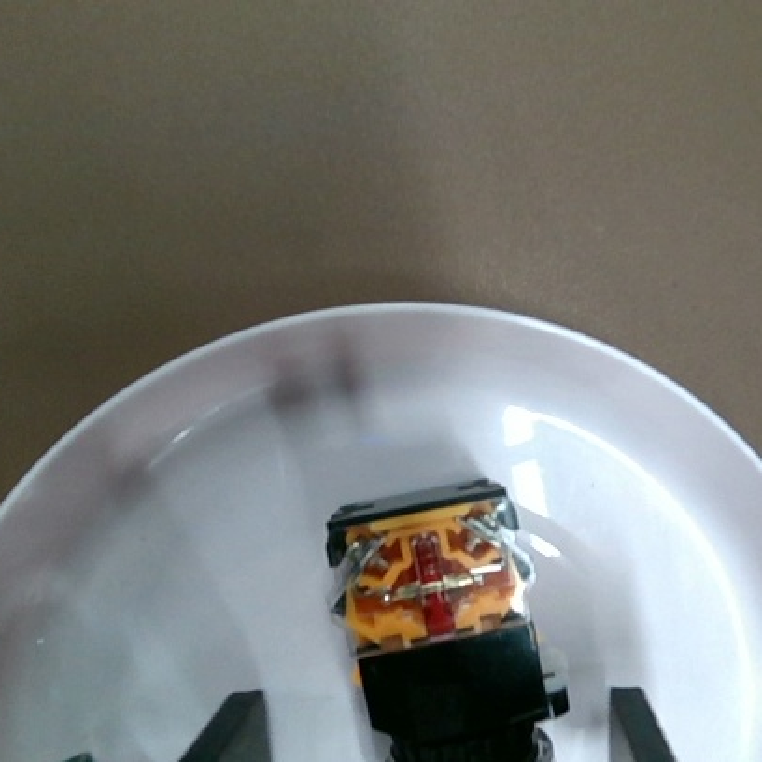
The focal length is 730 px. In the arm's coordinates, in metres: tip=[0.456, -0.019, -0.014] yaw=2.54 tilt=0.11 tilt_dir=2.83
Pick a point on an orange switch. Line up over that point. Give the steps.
Orange switch: pixel (437, 626)
Where the gripper would land: (436, 714)
Gap right in the image ≈ -0.001 m
Gap up in the image ≈ 0.031 m
Image right, in the arm's axes = (cos(yaw), sin(yaw)) = (cos(2.54), sin(2.54)) = (-0.824, 0.566)
Image up, in the arm's axes = (-sin(yaw), cos(yaw)) = (-0.566, -0.824)
Move = gap right × image right + gap up × image up = -0.001 × (-0.824, 0.566) + 0.031 × (-0.566, -0.824) = (-0.017, -0.026) m
Target = tip + move = (0.456, -0.019) + (-0.017, -0.026) = (0.439, -0.045) m
Distance to move = √((-0.017)² + (-0.026)²) = 0.031 m
Already lined up (within 0.02 m)? 0.031 ≥ 0.02, so no
